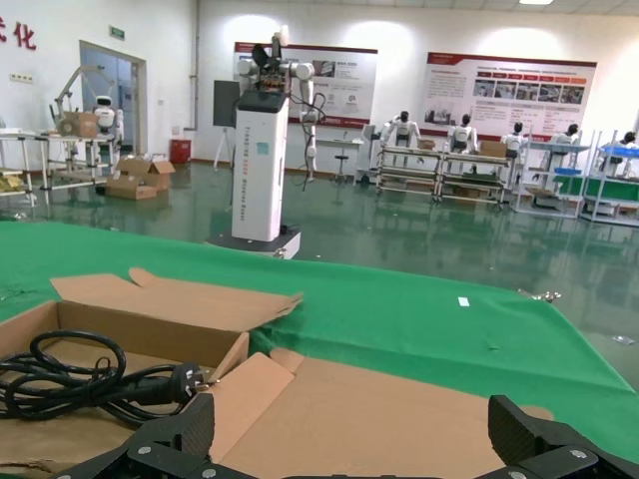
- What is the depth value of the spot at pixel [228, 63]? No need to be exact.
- Depth: 6.5 meters.
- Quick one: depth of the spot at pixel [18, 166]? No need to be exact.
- The spot at pixel [18, 166] sits about 4.5 meters away.
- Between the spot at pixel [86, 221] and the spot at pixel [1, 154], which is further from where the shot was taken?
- It's the spot at pixel [1, 154].
